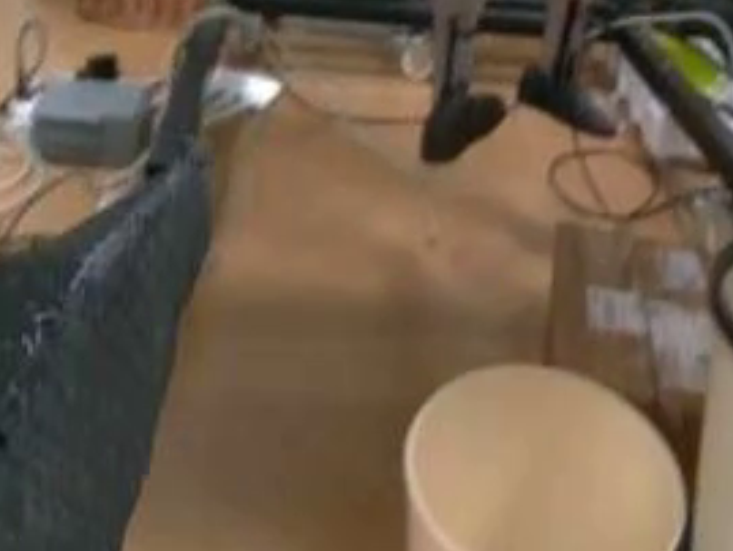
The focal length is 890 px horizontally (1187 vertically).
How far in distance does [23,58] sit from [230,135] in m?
0.544

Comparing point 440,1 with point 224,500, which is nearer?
point 224,500

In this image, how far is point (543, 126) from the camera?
6.187ft

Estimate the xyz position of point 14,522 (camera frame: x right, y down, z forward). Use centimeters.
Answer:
(-3.0, 1.6, 8.4)

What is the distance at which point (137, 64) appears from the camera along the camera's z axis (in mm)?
1989

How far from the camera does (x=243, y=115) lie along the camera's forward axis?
1825mm

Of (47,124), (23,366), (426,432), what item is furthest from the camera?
(47,124)

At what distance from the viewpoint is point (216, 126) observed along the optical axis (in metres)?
1.765

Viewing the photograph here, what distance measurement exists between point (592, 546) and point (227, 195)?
0.934 meters

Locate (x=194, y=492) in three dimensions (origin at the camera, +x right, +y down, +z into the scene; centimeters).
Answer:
(-19.2, 18.4, 107.3)

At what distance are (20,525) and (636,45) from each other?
6.541 feet

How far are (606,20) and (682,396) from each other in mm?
1350

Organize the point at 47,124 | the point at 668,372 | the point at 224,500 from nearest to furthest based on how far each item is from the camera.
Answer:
1. the point at 668,372
2. the point at 224,500
3. the point at 47,124

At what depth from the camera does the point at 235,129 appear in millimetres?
1782

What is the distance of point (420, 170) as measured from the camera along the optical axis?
1.702 m

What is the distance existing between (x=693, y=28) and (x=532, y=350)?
1.098 m

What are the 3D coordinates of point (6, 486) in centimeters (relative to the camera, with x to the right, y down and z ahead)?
(-3.1, 1.3, 8.3)

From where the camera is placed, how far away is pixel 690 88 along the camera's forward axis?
66.71 inches

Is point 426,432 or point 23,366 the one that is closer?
point 23,366

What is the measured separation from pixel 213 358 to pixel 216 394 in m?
0.061

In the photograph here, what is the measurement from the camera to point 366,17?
197.2 cm

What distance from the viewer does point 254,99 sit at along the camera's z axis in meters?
1.877
